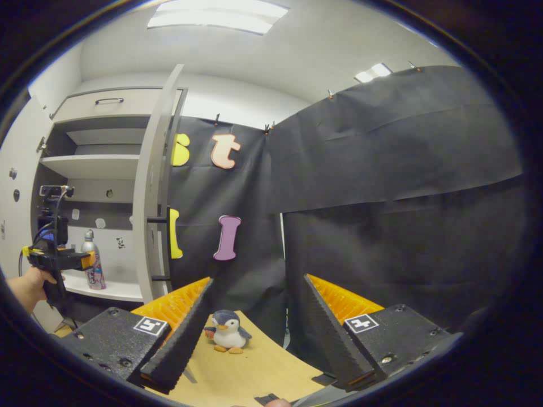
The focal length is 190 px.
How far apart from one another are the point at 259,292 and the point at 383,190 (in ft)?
2.857

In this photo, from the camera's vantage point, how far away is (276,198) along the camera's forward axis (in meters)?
1.018

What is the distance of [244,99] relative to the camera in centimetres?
128.9

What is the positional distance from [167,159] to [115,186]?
1.015 feet

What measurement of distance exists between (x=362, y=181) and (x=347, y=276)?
0.458 metres

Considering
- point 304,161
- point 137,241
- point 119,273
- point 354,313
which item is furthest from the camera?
point 304,161

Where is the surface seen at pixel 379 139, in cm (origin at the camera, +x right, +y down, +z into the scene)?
(43.8, -28.5, 58.2)

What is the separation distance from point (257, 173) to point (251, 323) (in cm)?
96.5

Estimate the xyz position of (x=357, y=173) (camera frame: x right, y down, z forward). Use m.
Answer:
(0.353, -0.139, 0.664)

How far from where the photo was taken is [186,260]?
78.7 centimetres

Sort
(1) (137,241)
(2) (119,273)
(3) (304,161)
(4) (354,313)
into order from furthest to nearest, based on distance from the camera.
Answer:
(3) (304,161), (2) (119,273), (1) (137,241), (4) (354,313)

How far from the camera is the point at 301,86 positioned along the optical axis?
168.6 cm

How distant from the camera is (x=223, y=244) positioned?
0.897 meters

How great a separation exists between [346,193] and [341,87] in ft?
6.158

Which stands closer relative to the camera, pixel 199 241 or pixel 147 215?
pixel 147 215

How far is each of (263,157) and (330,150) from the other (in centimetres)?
47.5

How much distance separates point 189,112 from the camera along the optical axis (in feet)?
3.188

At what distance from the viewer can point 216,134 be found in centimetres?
100.2

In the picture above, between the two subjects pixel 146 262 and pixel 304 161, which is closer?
pixel 146 262

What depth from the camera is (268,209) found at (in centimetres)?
105.9

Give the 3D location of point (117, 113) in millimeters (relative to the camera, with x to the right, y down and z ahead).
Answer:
(-451, -319, 320)

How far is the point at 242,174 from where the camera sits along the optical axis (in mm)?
1019

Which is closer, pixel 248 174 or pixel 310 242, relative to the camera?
pixel 310 242
